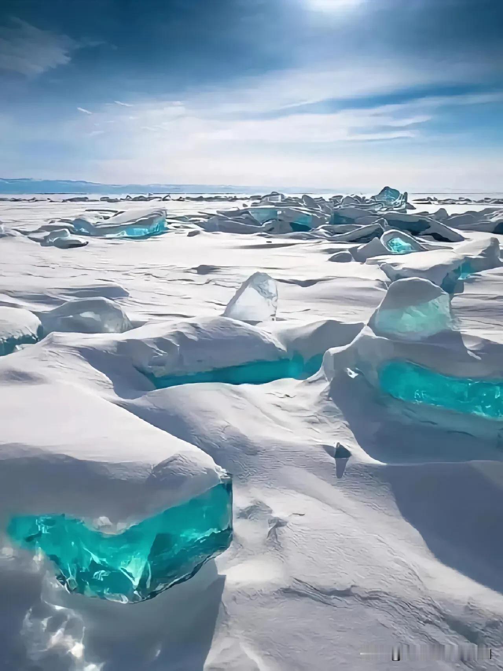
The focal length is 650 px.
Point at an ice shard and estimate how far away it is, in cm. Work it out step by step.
Pixel: (133, 546)
Endpoints: (16, 542), (231, 532)
Size in the image = √((231 − 16)² + (542 − 532)²) = 215 px
True size ≈ 52.0 cm
Depth = focal length × true size / size in the image = 650 × 52.0 / 215 = 157.2 cm
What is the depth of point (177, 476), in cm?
159.2
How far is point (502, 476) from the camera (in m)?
1.846
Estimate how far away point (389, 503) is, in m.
1.803
